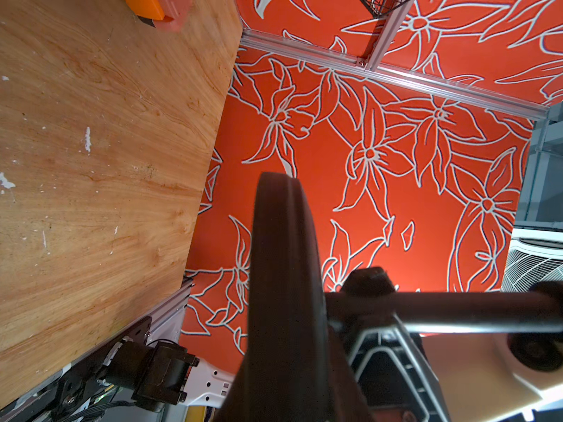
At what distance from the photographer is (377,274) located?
123mm

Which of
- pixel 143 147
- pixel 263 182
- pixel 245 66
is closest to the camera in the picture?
pixel 263 182

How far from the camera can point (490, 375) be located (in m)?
0.15

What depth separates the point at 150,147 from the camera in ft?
1.35

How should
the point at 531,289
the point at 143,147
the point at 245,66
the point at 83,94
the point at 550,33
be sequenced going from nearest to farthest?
the point at 531,289, the point at 83,94, the point at 143,147, the point at 550,33, the point at 245,66

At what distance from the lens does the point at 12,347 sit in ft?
0.91

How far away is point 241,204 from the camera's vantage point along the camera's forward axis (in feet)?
2.46

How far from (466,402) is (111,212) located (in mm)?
442

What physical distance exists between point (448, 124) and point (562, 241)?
156.6 cm

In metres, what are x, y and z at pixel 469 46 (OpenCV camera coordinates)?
(0.456, -0.374, 0.540)

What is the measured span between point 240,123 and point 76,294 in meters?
0.57

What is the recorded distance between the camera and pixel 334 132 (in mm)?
731

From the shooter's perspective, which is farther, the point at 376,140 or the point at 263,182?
the point at 376,140

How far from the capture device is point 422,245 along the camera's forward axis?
70.6 centimetres

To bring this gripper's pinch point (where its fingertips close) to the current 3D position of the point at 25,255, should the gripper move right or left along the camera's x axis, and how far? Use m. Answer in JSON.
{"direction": "left", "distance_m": 0.273}

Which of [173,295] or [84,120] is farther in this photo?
[173,295]

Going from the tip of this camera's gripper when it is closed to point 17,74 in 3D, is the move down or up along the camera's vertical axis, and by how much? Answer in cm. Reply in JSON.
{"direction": "up", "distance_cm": 16.1}

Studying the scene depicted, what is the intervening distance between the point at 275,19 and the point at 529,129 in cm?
82.9

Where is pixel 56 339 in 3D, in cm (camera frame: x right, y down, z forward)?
(-29.2, 15.6, 32.9)

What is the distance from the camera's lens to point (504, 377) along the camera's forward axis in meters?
0.15

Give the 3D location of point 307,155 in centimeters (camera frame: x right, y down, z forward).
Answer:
(8.4, -16.3, 73.6)

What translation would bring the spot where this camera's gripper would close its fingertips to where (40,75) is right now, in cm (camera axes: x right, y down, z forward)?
(-23.5, -16.9, 13.8)

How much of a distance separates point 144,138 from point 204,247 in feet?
1.40

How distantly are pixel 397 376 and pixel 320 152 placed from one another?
67.7 centimetres

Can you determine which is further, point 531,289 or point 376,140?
point 376,140

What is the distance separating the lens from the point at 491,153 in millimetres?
695

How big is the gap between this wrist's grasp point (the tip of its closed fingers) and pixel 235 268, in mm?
682
